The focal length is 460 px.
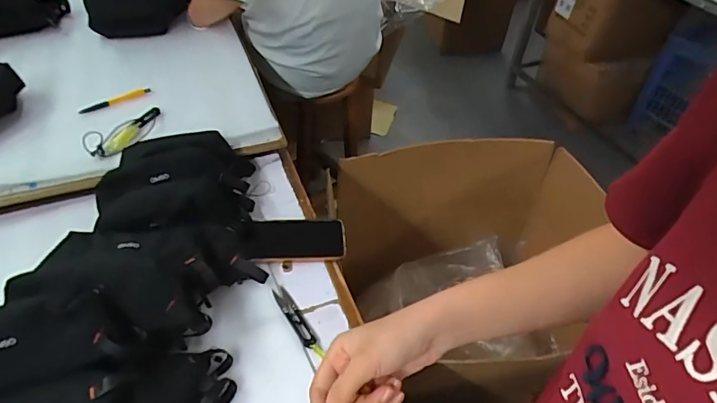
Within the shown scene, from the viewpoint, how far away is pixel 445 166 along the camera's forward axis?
1185 millimetres

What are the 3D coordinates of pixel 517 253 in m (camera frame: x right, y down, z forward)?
(0.480, 0.158, 1.394)

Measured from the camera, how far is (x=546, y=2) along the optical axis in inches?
97.35

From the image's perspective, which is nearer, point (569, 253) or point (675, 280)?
point (675, 280)

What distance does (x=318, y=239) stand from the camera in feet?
2.358

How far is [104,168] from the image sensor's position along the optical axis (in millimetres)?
738

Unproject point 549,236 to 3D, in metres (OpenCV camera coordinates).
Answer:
(0.567, 0.102, 1.368)

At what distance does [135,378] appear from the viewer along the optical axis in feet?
1.556

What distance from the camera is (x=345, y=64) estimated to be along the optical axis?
1.162 m

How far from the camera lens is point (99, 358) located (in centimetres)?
48.7

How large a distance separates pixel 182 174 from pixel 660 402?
24.91 inches

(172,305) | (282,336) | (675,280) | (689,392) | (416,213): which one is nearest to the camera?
(689,392)

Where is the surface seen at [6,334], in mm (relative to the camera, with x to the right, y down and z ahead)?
(-357, 135, 469)

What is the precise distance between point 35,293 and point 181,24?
779 millimetres

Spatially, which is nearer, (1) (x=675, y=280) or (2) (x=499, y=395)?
(1) (x=675, y=280)

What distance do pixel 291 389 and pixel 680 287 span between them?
18.16 inches

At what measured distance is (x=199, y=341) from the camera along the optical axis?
595mm

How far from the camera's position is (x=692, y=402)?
18.1 centimetres

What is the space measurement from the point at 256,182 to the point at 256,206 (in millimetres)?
55

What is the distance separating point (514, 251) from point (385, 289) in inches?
16.83

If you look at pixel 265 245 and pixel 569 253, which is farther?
pixel 265 245

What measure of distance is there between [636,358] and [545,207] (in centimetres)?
118.9

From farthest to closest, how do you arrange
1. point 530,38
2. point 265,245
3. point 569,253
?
1. point 530,38
2. point 265,245
3. point 569,253
